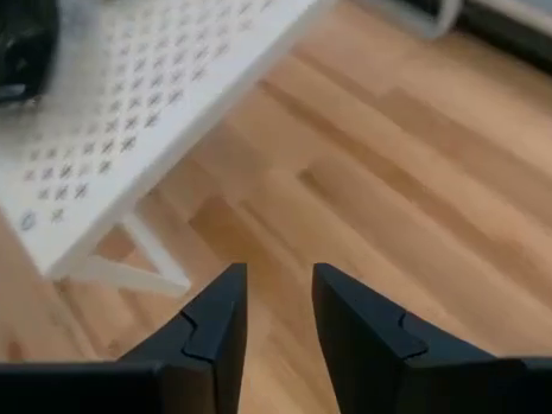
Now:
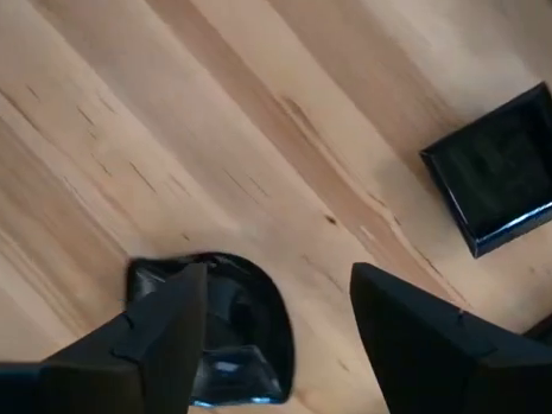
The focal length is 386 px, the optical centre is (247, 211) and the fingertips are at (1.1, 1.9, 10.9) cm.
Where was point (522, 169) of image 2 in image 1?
out of view
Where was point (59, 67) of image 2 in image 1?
[334, 234]
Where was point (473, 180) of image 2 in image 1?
out of view
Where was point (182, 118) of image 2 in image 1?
[427, 261]
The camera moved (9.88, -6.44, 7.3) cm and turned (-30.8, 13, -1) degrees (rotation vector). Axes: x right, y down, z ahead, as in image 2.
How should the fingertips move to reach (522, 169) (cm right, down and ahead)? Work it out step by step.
Same point in image 1: out of view, so can't triangulate
Estimated depth ~ 18.4 cm
Right of the camera ~ 13.3 cm
Down from the camera ~ -2.0 cm
Offset = (right, down, depth) - fingertips = (13.3, -2.0, 18.4) - (1.1, 1.9, 10.9) = (12.2, -3.9, 7.5) cm
Between the fingers? no
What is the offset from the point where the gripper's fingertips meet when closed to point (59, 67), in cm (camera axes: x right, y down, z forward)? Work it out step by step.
Same point in image 1: (334, 234)
Lens distortion: small
Without the rotation = (334, 234) rotated by (30.8, -13, 1) degrees = (249, 13)
Disparity in x = 249 - 59 = 190 px
Pixels from centre = 249 - 247 = 2 px
Depth = (focal length * move right - pixels from centre * move ahead) / disparity = (386 * 9.88 - 2 * 7.3) / 190 = (3813.68 - 14.6) / 190 = 3799.08 / 190 = 20.0 cm
Right of the camera ~ -9.8 cm
Down from the camera ~ -7.6 cm
Offset = (right, down, depth) - fingertips = (-9.8, -7.6, 20.0) - (1.1, 1.9, 10.9) = (-10.9, -9.5, 9.1) cm
Between the fingers? no
